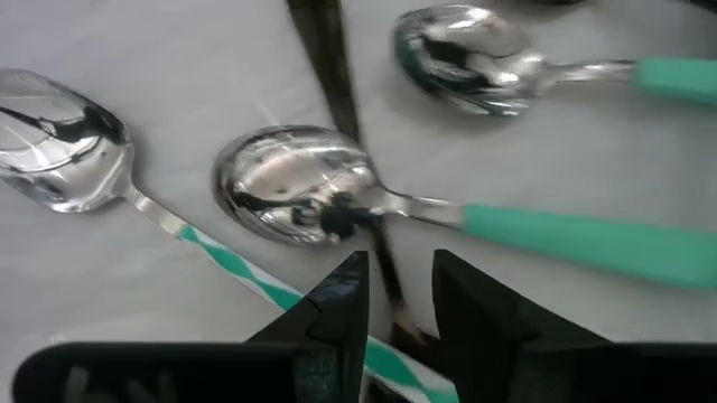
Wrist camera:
With respect to the picture, does the teal-and-white striped handle at column 399, row 371 head down or up to reach the silver spoon at column 466, row 56?
Up

gripper close to the silver spoon at column 466, row 56: should it move right or left to line up?
Right

